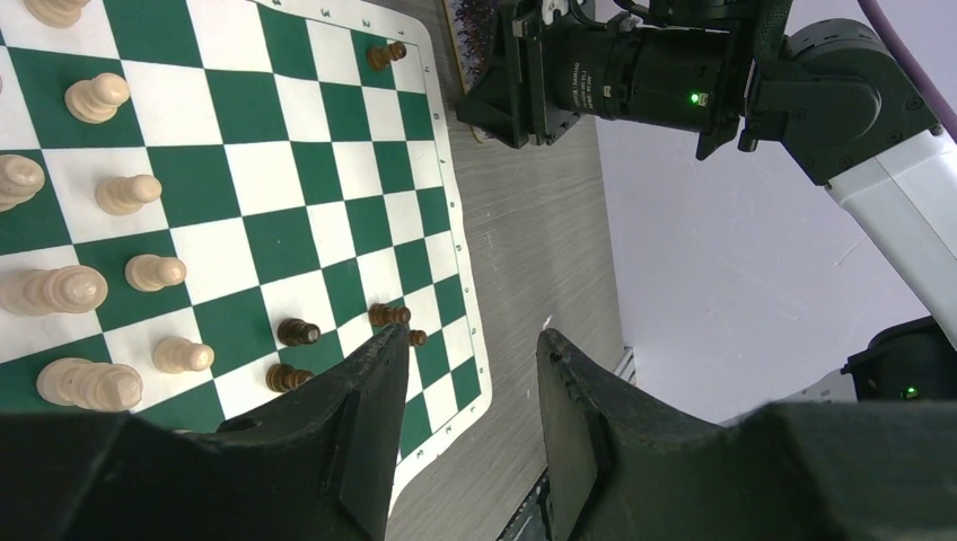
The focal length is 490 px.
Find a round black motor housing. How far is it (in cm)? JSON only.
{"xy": [635, 76], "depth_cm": 29.3}
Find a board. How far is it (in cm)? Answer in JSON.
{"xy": [290, 141], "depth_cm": 28.0}
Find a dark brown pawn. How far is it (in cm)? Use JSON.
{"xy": [297, 333], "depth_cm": 26.3}
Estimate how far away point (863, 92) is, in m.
0.234
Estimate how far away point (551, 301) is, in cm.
58.4
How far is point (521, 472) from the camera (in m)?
0.500
